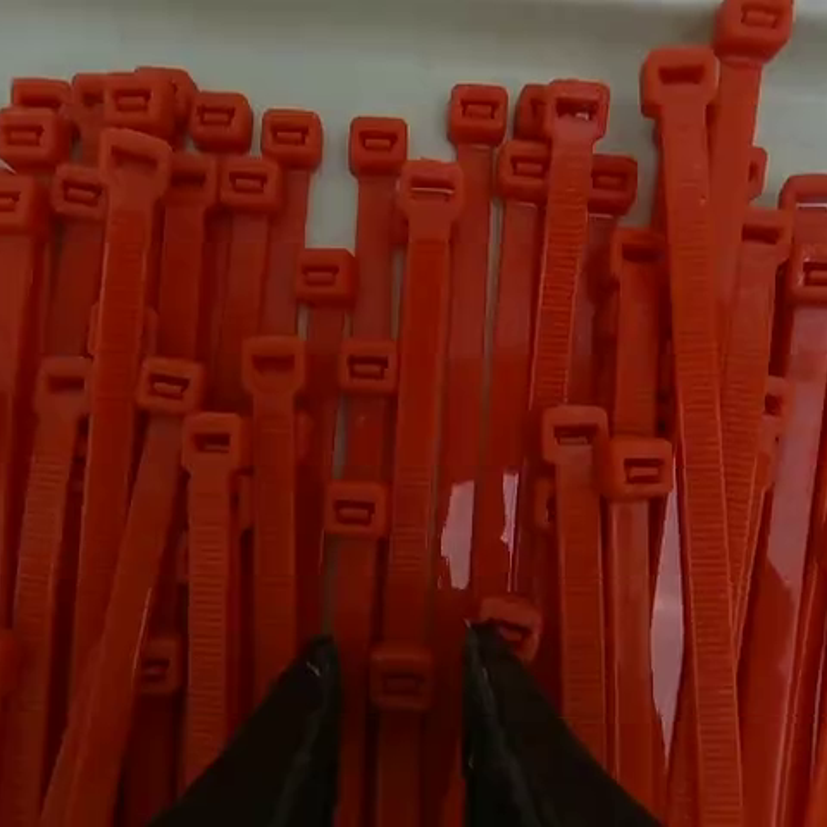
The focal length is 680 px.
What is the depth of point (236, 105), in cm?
10.5
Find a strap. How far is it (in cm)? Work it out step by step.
Position in the image: (135, 185)
Edge pixels: (111, 585), (136, 134)
Size in pixels = √((136 - 111)² + (585 - 134)²) = 452 px
Actual size ≈ 6.4 cm
Distance = focal length · actual size / size in pixels = 680 · 6.4 / 452 = 9.6 cm
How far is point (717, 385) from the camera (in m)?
0.09
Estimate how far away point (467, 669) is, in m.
0.09
